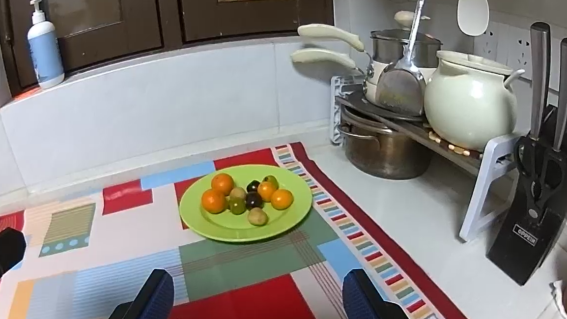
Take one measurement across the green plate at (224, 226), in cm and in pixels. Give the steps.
Physical size ≈ 22.2 cm
Edges: (180, 203), (312, 203)
Size in the image = 312 - 180 = 132 px
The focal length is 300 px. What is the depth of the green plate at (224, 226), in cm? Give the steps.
Depth = focal length · physical size / size in the image = 300 · 22.2 / 132 = 50.5 cm
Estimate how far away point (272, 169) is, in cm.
58.0
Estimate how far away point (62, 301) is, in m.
0.347
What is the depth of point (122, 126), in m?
0.550
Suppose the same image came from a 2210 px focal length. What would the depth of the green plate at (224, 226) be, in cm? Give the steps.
Depth = focal length · physical size / size in the image = 2210 · 22.2 / 132 = 371.7 cm
